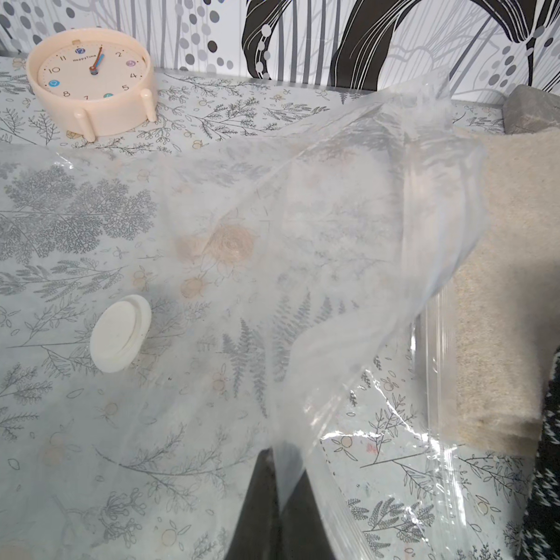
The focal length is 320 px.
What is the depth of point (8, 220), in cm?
28.8
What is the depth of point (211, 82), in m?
0.403
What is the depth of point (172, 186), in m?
0.325
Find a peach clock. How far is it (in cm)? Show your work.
Location: (89, 68)
Opposite edges: (37, 98), (152, 64)
Size in the image = sqrt((152 - 37)**2 + (98 - 64)**2) = 120 px
Physical size ~ 12.1 cm
Distance = focal length * physical size / size in the image = 320 * 12.1 / 120 = 32.3 cm
